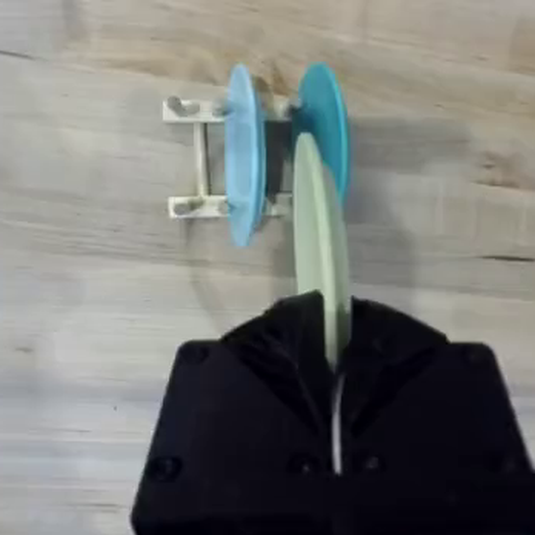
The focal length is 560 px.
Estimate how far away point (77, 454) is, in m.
0.44
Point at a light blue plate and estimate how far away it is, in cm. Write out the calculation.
Position in the image: (246, 116)
Edge pixels: (245, 68), (245, 245)
Apparent size = 245 − 68 = 177 px
True size ≈ 10.6 cm
Depth = focal length × true size ÷ apparent size = 560 × 10.6 ÷ 177 = 33.5 cm
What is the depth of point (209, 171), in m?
0.42
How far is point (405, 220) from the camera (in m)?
0.45
